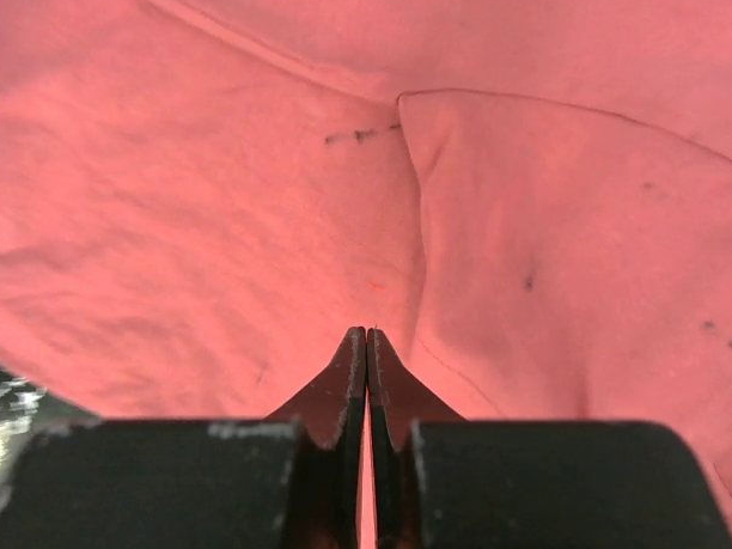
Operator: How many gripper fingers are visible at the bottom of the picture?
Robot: There are two gripper fingers visible.
Operator: Find the distance between the red cloth at pixel [223, 188] and the camera.
Robot: 213 millimeters
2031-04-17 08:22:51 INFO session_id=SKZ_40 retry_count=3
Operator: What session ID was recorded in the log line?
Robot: The session ID recorded was SKZ_40.
Operator: For this image, determine the depth of the spot at [273, 537].
Robot: 31 millimeters
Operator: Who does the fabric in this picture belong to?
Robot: I can't tell who owns it from the photo.
Operator: How far away does the spot at [163, 12] sit from the point where this was shot?
Robot: 200 millimeters
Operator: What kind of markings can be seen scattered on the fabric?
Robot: small dark spots
